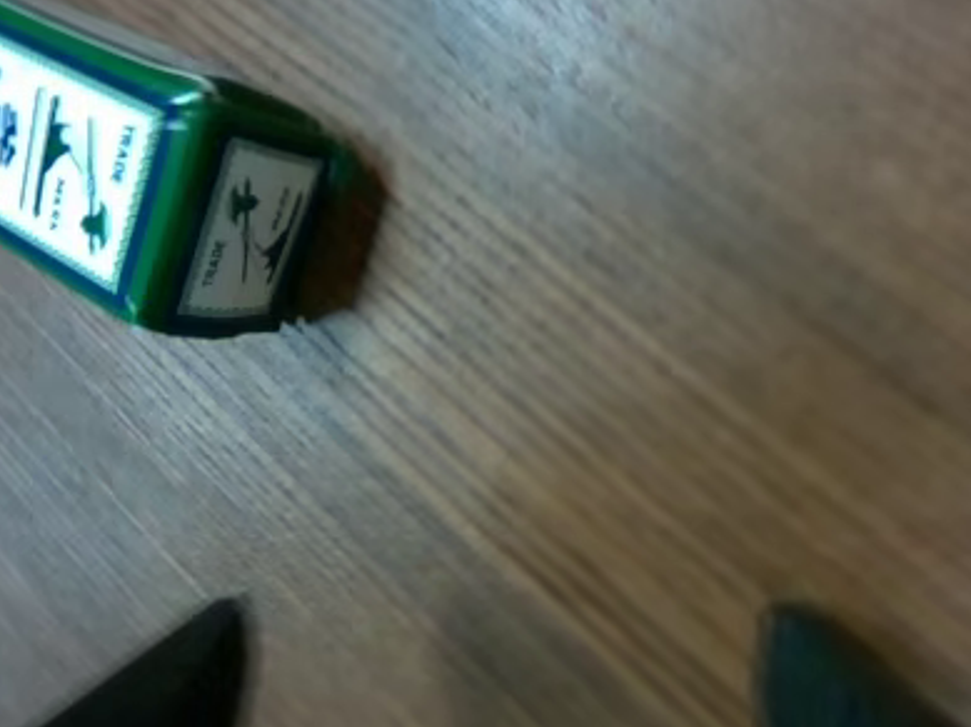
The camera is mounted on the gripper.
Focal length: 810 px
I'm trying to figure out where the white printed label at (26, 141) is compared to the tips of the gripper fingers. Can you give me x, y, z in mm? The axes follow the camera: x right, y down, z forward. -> (-62, -61, 10)
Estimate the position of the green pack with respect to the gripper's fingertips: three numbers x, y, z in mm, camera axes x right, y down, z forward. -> (-43, -55, 2)
